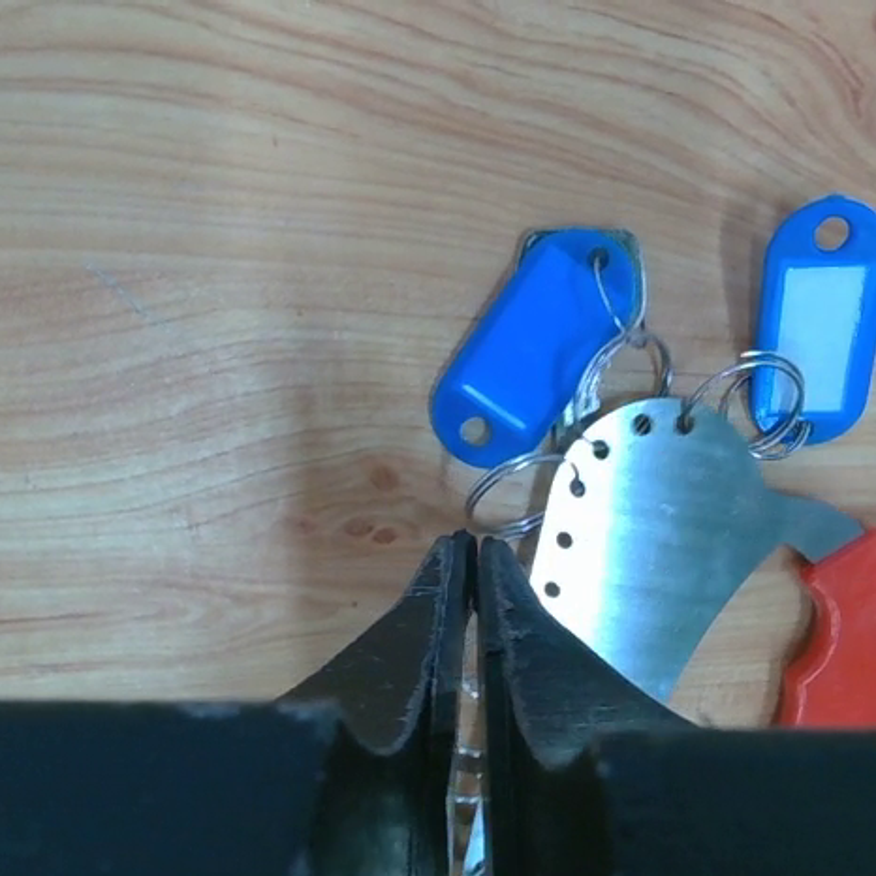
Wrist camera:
**Question:** If I put my fingers on the left side of the red grip, from the camera's view, are they between the red grip and the blue-headed key at [510, 380]?
**Answer:** yes

**Question:** As the camera sees it, on which side, right or left, is the red grip free to be touched without a sideways swipe also catching the blue-headed key at [510, 380]?
**Answer:** right

**Question:** A caption banner slides in from one edge of the photo. From which edge, top or bottom, must it come to cover the red grip before the blue-headed key at [510, 380]?
**Answer:** bottom

